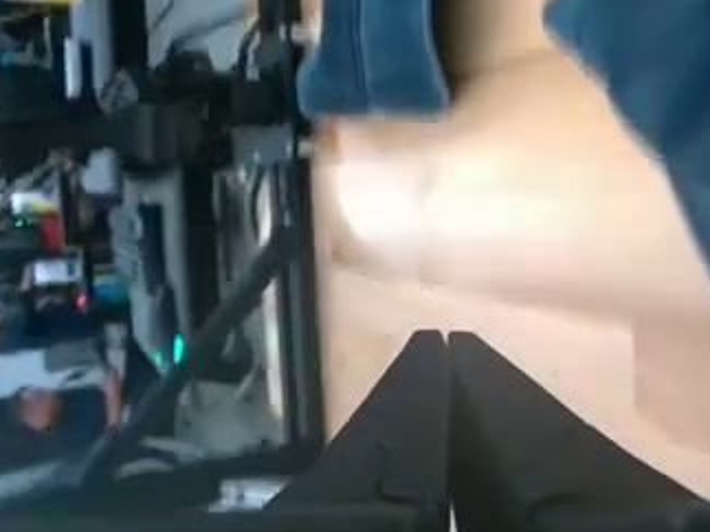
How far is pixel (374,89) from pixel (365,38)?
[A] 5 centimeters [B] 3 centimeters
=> [B]
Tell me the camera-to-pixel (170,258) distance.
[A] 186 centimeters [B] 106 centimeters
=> [B]
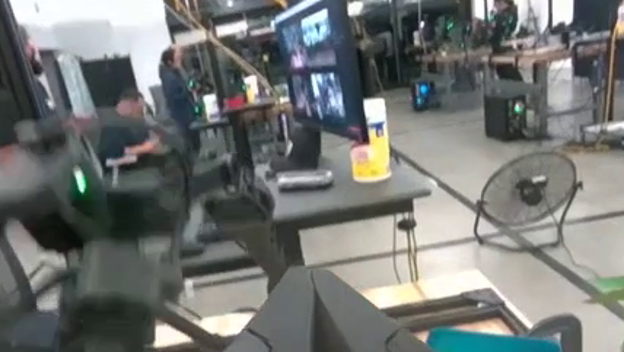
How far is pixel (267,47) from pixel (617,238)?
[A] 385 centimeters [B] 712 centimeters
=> [A]
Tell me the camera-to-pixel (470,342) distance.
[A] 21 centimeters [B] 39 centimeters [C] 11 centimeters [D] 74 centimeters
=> [D]
